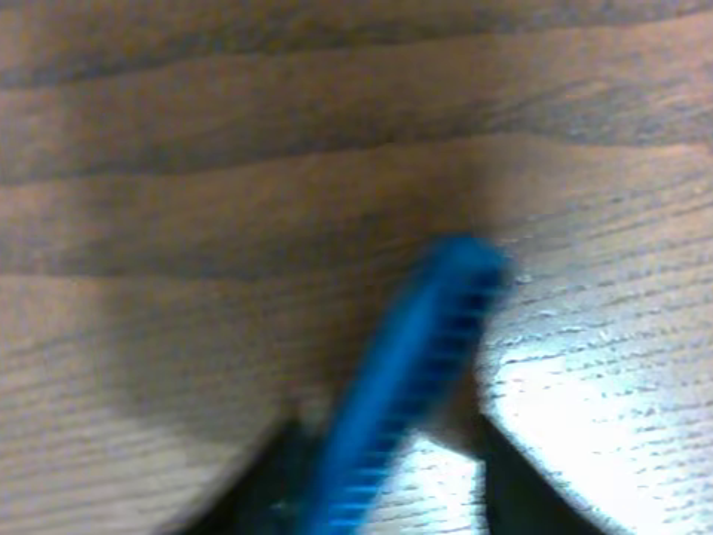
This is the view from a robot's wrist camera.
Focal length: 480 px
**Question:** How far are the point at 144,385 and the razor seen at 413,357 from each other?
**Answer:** about 5.4 cm

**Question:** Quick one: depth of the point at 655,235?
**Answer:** about 8.2 cm

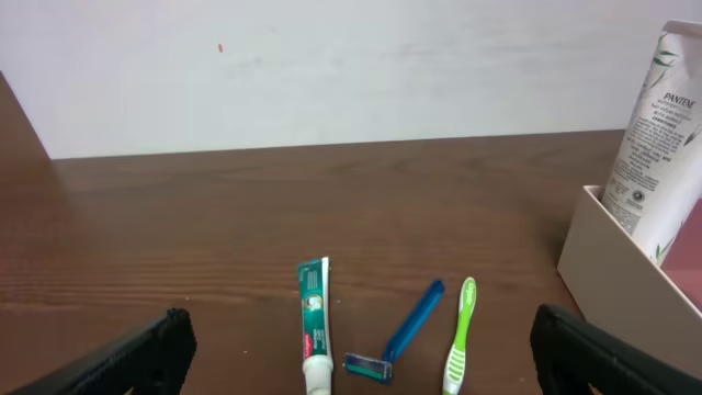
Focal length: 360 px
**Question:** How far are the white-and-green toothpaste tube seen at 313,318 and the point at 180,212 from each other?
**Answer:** about 27.8 cm

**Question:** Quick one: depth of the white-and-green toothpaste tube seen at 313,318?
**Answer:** about 28.1 cm

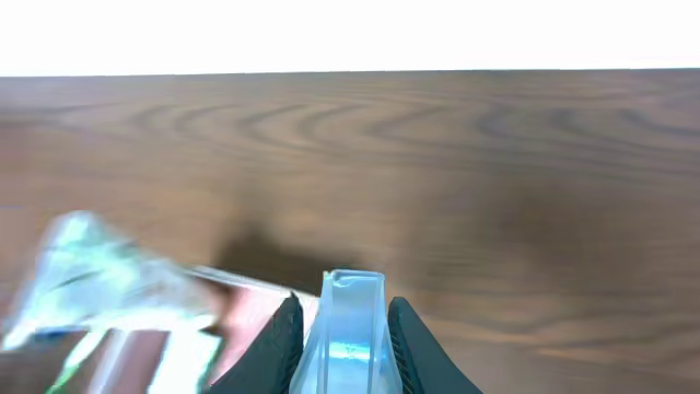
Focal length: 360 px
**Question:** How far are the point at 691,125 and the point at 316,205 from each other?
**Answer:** about 43.7 cm

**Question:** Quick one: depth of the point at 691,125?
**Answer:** about 39.5 cm

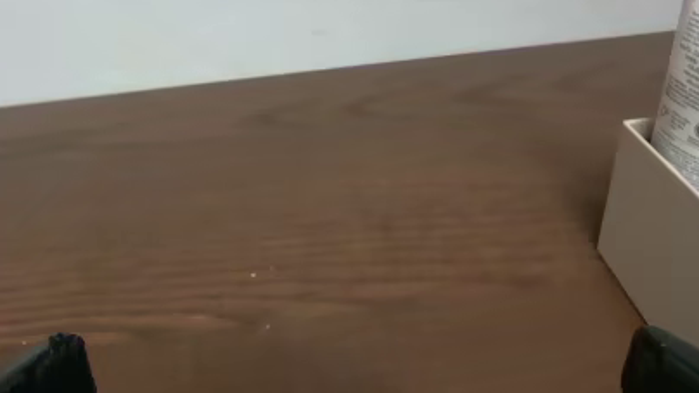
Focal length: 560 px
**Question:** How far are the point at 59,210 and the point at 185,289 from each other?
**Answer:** about 15.5 cm

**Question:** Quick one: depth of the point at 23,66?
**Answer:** about 57.2 cm

